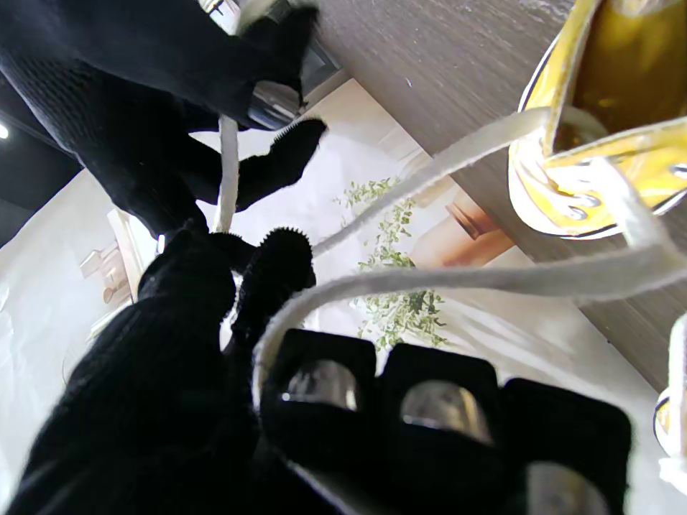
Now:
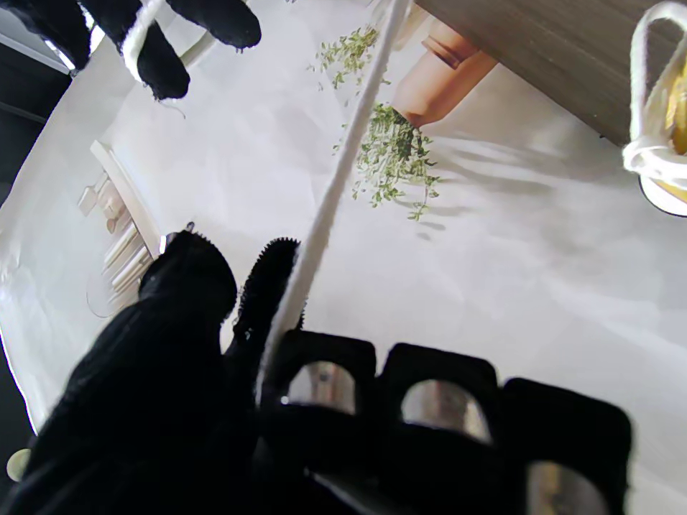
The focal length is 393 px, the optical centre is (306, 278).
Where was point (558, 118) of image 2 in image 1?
[570, 314]
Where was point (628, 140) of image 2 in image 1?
[637, 360]
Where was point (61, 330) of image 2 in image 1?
[26, 392]
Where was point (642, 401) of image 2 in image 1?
out of view
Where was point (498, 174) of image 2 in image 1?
[505, 353]
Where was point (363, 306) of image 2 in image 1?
hidden
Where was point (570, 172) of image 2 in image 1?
[577, 371]
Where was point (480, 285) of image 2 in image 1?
hidden
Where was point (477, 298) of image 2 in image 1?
hidden
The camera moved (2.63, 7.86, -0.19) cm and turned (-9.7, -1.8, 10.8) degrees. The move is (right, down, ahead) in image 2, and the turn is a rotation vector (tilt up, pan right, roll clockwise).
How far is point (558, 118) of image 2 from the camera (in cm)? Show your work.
Same point in image 1: (570, 314)
Lens distortion: small
Corrected for the turn = (570, 314) rotated by (9.7, 1.8, -10.8) degrees = (587, 195)
Parallax in y = 195 - 118 = 77 px
Pixels from centre = 195 - 278 = -83 px
Depth = (focal length * move down - pixels from centre * move ahead) / parallax = (393 * 7.86 - (-83) * (-0.19)) / 77 = (3088.98 - 15.77) / 77 = 3073.21 / 77 = 39.9 cm
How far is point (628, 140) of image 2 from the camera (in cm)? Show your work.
Same point in image 1: (637, 360)
Lens distortion: small
Corrected for the turn = (637, 360) rotated by (9.7, 1.8, -10.8) degrees = (660, 229)
Parallax in y = 229 - 140 = 89 px
Pixels from centre = 229 - 278 = -49 px
Depth = (focal length * move down - pixels from centre * move ahead) / parallax = (393 * 7.86 - (-49) * (-0.19)) / 89 = (3088.98 - 9.31) / 89 = 3079.67 / 89 = 34.6 cm
